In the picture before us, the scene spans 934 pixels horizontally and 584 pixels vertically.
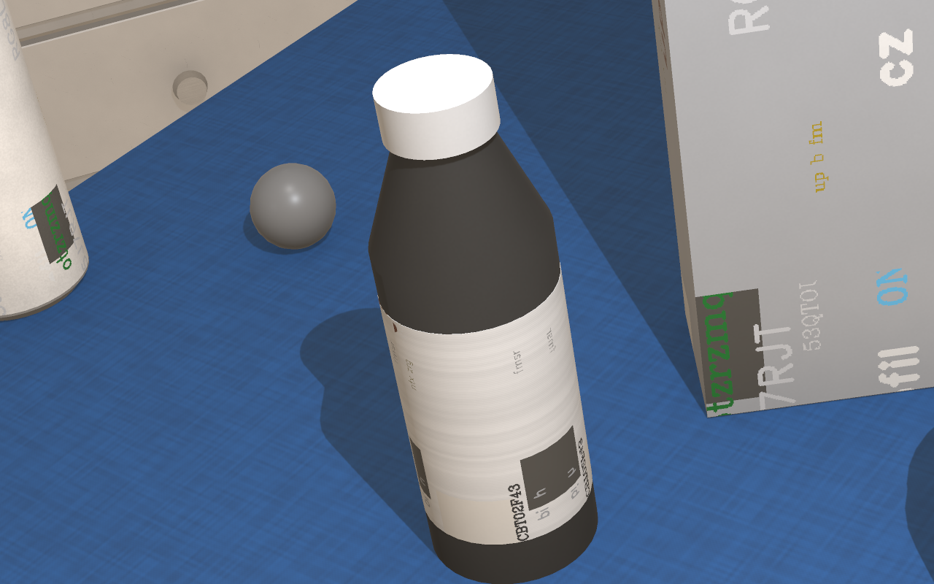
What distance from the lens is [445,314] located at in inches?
18.24

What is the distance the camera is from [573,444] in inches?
19.77

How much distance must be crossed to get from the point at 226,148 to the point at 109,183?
0.049 m

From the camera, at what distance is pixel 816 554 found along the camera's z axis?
1.658 feet

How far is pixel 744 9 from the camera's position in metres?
0.484

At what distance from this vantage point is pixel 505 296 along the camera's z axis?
1.518 ft

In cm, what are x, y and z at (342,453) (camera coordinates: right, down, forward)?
(-3.9, 5.0, 57.4)

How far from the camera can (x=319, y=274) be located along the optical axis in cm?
66.1

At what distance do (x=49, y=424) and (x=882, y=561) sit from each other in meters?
0.276

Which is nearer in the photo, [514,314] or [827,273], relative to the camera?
[514,314]

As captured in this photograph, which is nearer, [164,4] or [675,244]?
[675,244]

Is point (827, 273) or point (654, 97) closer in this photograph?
point (827, 273)

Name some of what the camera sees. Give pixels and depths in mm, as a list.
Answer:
- bottle (478, 330): 466 mm

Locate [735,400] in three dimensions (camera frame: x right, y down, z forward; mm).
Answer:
(81, 33, 557)

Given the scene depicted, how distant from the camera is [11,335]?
2.165 ft

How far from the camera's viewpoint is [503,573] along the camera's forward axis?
512 millimetres

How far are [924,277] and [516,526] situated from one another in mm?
141

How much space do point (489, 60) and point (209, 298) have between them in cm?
18.6
